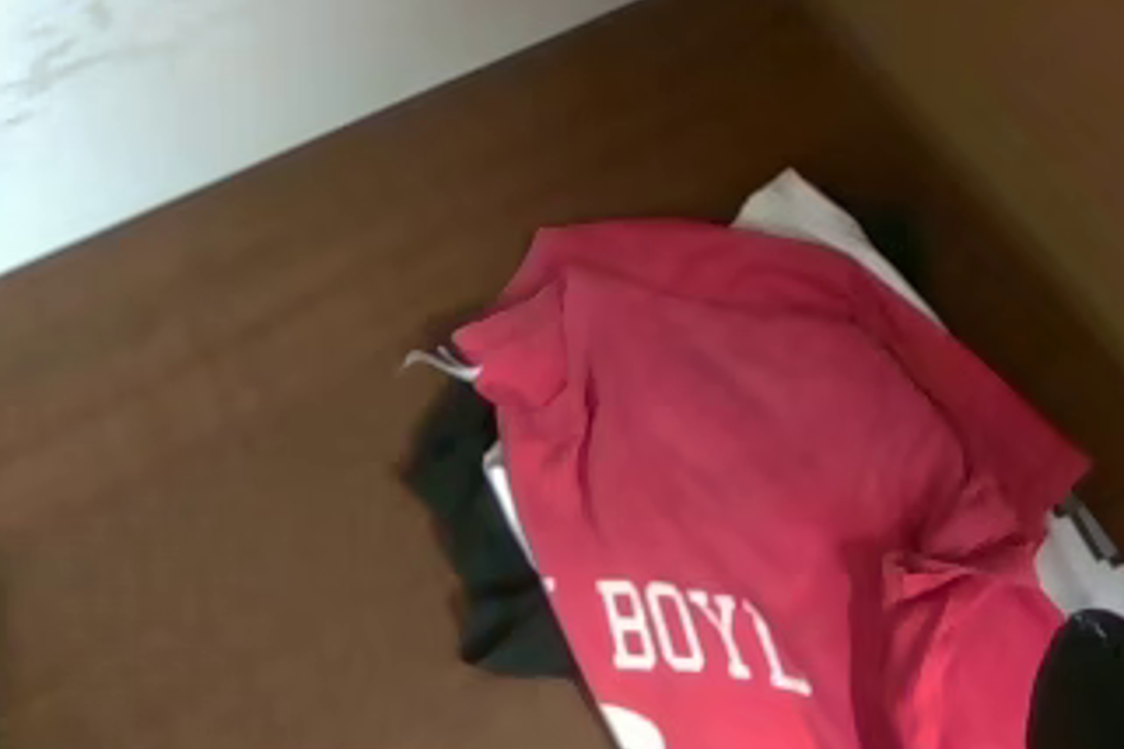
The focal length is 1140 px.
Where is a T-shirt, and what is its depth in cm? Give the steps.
Position in the image: (786, 474)
Endpoints: (533, 551), (1031, 551)
Apparent size = 1031 - 533 = 498 px
Real size: about 23.7 cm
Distance = focal length * real size / apparent size = 1140 * 23.7 / 498 = 54.3 cm
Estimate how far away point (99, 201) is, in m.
0.662
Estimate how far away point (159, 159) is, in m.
0.656
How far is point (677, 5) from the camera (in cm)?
76.8
